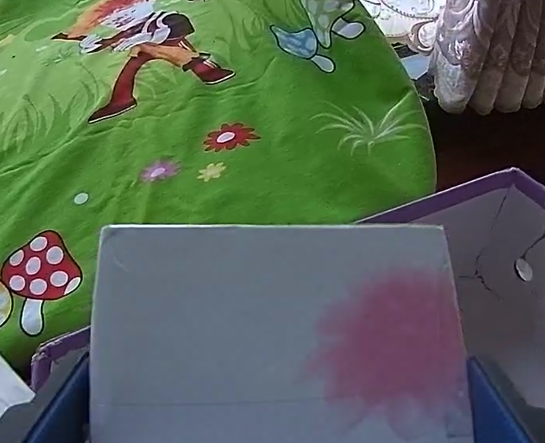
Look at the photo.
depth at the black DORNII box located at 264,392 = no black DORNII box visible
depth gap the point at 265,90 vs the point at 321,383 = 24.4 cm
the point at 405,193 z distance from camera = 27.8 cm
